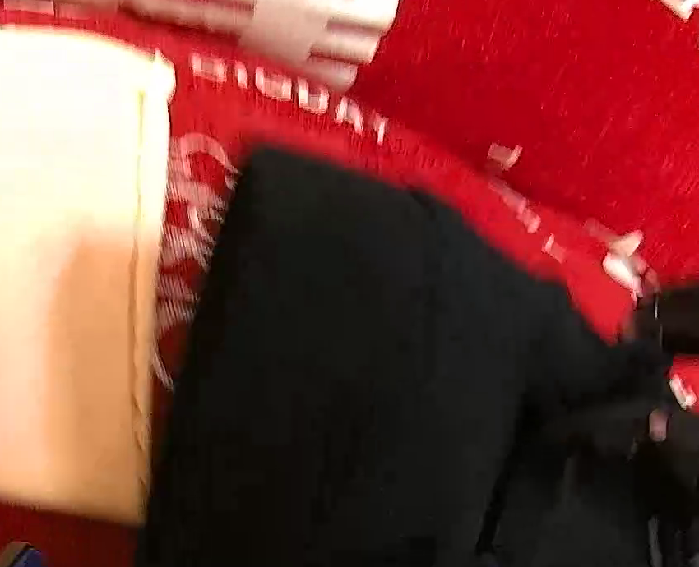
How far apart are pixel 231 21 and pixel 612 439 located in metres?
0.422

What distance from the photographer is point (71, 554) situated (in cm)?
11.6

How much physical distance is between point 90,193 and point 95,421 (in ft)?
0.356

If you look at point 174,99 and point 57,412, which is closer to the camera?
point 57,412

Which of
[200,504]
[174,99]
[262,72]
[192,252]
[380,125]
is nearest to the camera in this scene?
[200,504]

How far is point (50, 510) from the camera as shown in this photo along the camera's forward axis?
0.120m

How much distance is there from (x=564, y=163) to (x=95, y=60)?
0.490 meters

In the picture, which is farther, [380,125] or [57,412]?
[380,125]

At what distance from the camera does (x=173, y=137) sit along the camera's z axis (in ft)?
0.885

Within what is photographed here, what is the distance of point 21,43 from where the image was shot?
0.819ft

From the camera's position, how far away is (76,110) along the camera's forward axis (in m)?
0.233

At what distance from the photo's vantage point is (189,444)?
0.441 feet

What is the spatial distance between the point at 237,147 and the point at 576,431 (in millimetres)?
242

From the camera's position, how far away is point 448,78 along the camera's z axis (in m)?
0.479

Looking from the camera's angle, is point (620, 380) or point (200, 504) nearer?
point (200, 504)

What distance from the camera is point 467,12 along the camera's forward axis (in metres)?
0.445

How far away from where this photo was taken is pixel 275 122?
0.362m

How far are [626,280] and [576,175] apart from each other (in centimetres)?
19.6

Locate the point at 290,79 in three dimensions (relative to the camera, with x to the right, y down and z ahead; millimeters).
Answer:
(-43, -181, 419)

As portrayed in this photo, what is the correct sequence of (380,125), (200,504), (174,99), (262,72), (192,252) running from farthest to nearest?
(380,125), (262,72), (174,99), (192,252), (200,504)

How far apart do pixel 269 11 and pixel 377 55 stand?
10.9cm

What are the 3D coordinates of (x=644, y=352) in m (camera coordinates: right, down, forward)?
(0.130, 0.022, 0.194)

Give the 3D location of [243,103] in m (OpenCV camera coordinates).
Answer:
(-0.071, -0.135, 0.352)
